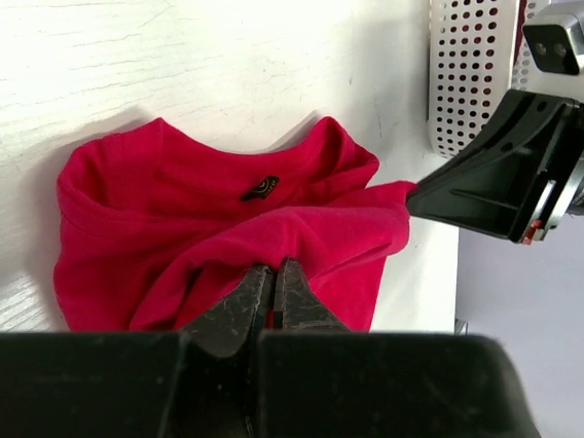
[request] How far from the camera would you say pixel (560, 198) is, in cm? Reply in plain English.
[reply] Estimated at 26.9 cm.
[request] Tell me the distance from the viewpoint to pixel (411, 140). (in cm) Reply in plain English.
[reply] I'd say 42.6 cm.
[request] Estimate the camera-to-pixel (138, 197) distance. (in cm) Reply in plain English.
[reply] It's about 16.8 cm away.
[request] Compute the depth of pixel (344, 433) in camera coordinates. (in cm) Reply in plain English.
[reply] It's about 3.0 cm away.
